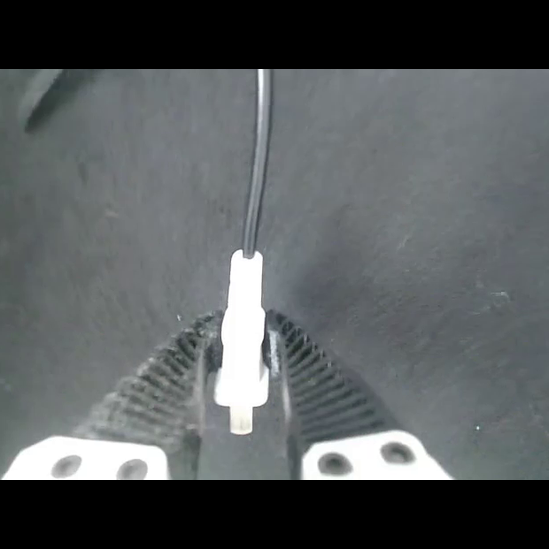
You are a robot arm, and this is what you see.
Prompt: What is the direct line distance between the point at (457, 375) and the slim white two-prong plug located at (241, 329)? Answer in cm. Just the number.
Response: 10.7

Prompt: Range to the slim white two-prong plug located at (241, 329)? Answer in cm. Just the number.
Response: 11.5

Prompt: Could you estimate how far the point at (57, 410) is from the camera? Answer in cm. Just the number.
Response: 16.8

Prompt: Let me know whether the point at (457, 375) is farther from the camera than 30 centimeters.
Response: No

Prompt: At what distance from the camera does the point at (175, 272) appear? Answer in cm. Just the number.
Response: 15.7

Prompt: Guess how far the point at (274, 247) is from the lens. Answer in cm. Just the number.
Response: 15.6

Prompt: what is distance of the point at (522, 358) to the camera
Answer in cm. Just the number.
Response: 17.1

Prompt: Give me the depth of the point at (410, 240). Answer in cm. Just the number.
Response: 15.7

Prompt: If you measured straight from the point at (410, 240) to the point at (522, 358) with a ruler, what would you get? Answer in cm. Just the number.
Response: 7.2

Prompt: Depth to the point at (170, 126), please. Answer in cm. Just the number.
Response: 14.4

